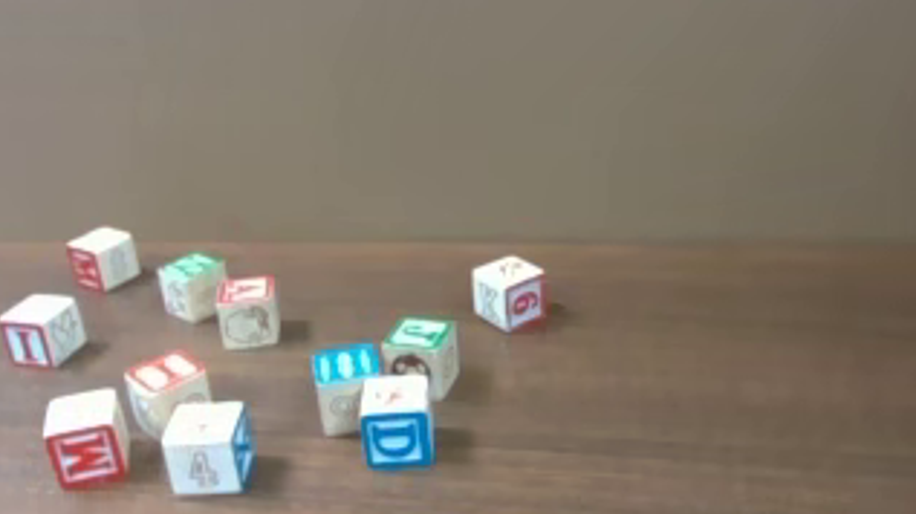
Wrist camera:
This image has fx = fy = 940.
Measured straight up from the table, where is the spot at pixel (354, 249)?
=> It's 0.0 centimetres up.
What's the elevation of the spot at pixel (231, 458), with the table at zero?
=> It's 1.8 centimetres up.
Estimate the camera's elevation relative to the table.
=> The camera is at 25.9 centimetres.
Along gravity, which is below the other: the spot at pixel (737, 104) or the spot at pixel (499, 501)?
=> It's the spot at pixel (499, 501).
